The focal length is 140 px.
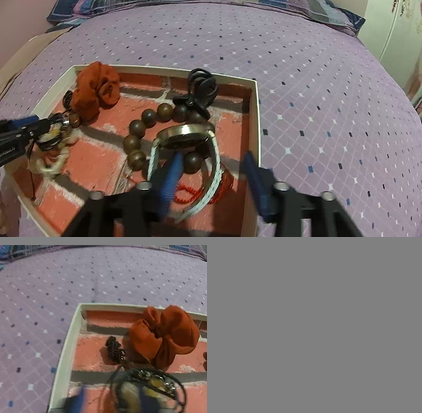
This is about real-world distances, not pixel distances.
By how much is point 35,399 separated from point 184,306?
321 millimetres

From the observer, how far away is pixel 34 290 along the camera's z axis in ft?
1.096

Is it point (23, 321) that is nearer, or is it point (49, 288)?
point (23, 321)

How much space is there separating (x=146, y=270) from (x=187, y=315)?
323 millimetres

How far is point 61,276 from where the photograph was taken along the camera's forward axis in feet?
1.263

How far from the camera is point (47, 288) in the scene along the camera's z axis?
337 millimetres

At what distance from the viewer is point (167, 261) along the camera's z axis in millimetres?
535

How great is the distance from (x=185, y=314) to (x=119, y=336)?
0.100m

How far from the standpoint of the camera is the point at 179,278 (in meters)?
0.392

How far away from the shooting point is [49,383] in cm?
15.5

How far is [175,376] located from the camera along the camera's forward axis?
15.8cm

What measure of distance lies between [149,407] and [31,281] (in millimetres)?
435

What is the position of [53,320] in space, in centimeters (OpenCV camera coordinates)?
(-8.9, -1.7, 24.2)

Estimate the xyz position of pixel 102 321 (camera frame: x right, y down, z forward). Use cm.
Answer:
(-0.3, -1.2, 22.5)

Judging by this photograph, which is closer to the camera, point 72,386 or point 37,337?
point 72,386

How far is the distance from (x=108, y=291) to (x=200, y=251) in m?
0.941

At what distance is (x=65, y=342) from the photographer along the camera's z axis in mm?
156

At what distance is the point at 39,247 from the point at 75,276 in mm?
534

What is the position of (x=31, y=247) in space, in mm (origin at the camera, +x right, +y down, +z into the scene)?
(-432, -505, 665)

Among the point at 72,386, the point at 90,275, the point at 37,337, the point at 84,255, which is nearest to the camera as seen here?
the point at 72,386

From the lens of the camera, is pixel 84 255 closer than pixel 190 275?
No

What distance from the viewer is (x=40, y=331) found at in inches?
8.76

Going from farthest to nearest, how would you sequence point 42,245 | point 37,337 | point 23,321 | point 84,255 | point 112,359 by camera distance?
point 42,245
point 84,255
point 23,321
point 37,337
point 112,359
